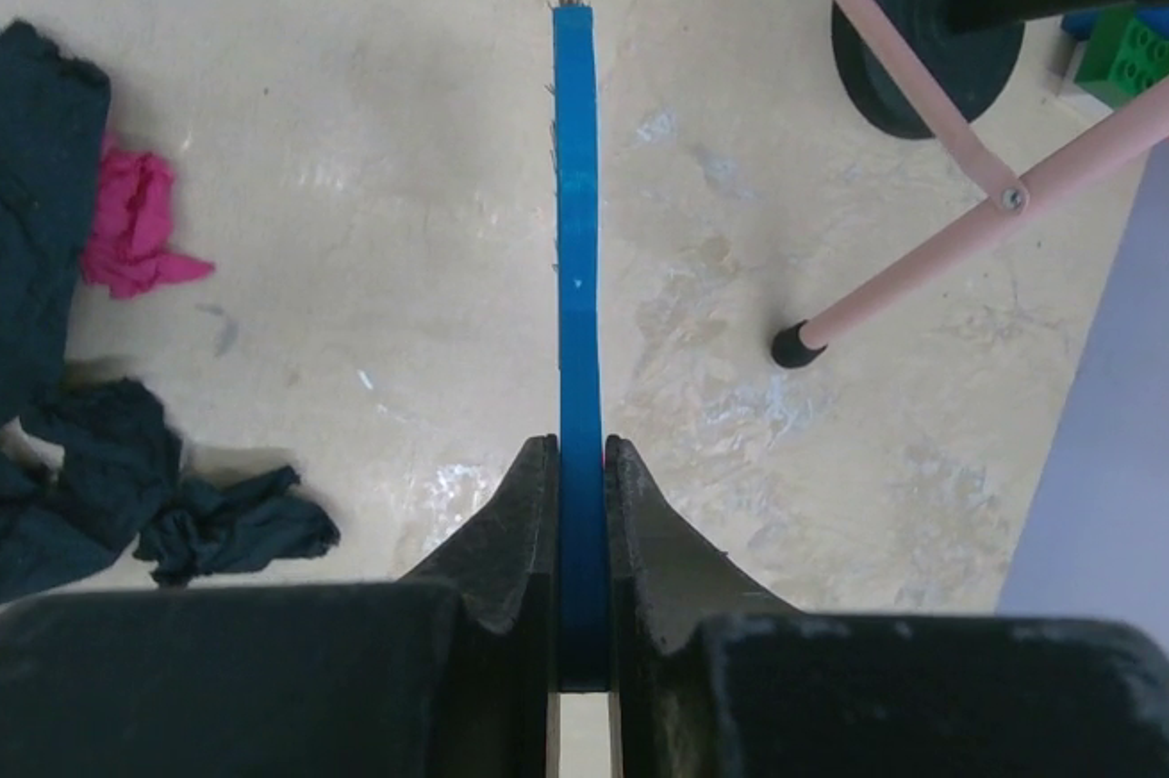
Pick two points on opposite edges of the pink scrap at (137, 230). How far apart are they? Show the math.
Actual size: about 5.2 cm
Endpoints: (111, 136), (153, 287)
Size in pixels = sqrt((153 - 111)^2 + (287 - 136)^2) = 157 px
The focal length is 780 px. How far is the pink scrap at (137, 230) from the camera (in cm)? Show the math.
Distance from the camera = focal length * actual size / size in pixels = 780 * 5.2 / 157 = 25.8 cm
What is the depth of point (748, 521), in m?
0.402
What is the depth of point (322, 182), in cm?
28.5
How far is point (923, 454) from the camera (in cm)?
44.1
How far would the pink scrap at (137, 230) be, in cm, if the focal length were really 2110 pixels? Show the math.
Distance from the camera = focal length * actual size / size in pixels = 2110 * 5.2 / 157 = 69.9 cm
